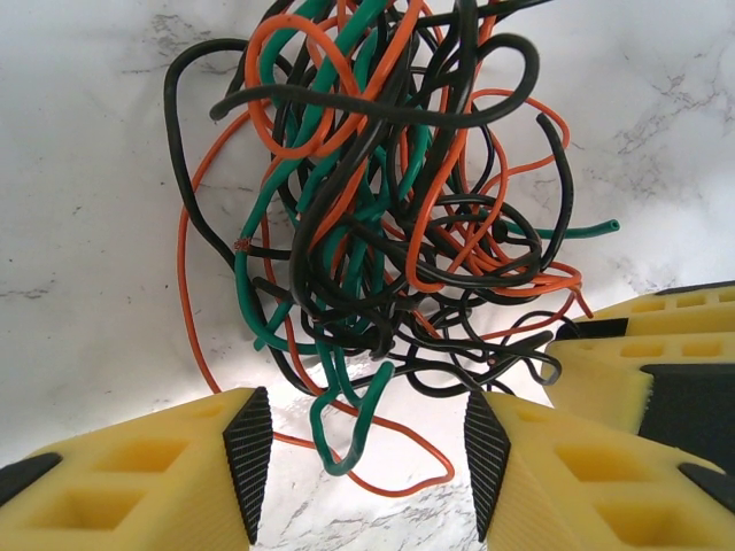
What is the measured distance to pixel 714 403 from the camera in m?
0.093

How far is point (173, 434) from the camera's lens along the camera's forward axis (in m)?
0.073

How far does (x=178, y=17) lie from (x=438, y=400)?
0.473 ft

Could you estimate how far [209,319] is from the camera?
120 millimetres

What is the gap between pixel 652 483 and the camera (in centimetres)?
6.0

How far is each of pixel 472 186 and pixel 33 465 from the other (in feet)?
0.476

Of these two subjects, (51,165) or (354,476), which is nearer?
(51,165)

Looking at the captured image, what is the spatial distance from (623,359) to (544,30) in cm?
13.3

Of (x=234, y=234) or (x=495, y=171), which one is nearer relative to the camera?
(x=234, y=234)

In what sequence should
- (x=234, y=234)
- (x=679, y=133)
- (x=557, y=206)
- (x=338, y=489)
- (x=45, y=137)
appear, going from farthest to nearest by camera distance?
(x=679, y=133)
(x=557, y=206)
(x=338, y=489)
(x=234, y=234)
(x=45, y=137)

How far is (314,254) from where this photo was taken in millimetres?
93

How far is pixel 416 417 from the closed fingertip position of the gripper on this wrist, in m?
0.073

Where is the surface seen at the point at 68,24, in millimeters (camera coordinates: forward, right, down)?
(97, -65, -54)

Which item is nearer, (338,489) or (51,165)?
(51,165)

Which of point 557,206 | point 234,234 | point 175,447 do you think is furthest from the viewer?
point 557,206

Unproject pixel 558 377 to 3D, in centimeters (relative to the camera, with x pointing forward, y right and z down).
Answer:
(12.9, 5.6, 3.0)

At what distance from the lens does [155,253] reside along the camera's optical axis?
11.1 cm

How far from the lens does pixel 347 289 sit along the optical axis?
4.07 inches

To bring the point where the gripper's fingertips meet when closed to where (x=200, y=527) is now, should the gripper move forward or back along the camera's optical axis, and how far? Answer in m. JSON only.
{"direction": "back", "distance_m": 0.033}

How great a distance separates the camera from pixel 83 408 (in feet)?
0.349

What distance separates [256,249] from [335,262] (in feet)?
0.092

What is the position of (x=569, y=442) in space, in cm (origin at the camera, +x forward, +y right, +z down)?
(7.1, 3.3, 2.7)

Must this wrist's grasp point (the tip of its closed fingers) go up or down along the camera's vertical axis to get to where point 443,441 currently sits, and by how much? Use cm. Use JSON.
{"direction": "down", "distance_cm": 3.4}

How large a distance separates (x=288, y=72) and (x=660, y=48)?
0.203m

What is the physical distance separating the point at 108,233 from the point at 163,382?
4.0 centimetres

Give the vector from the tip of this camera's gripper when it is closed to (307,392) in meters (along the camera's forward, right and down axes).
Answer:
(0.037, -0.018, 0.005)

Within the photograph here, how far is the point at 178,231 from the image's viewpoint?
113mm
